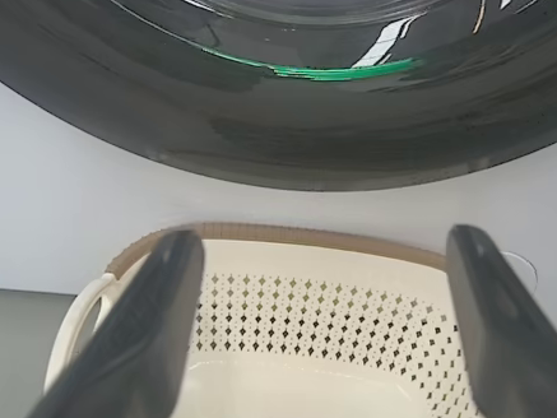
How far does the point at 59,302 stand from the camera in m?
0.585

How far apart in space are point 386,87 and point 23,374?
394 mm

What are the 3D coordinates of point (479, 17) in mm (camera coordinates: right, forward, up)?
(105, 313, 100)

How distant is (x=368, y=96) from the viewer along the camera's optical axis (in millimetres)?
335

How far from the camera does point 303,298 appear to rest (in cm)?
52.1

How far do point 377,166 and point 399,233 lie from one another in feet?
0.437

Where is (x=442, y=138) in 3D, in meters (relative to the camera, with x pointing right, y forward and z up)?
(0.091, 0.342, 0.039)

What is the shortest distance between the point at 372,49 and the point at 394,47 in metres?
0.012

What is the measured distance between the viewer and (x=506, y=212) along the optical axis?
45.4 centimetres

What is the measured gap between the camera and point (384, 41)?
33.4 centimetres

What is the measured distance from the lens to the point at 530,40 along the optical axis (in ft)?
0.987

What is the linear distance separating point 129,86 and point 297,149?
0.099 meters

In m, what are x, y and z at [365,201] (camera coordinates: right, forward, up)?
(0.063, 0.457, 0.005)

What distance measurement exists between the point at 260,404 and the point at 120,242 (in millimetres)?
175

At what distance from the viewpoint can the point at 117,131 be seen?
1.184 ft

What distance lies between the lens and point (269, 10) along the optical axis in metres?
0.349

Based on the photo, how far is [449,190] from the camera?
0.440m

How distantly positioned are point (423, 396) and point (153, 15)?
37.9cm
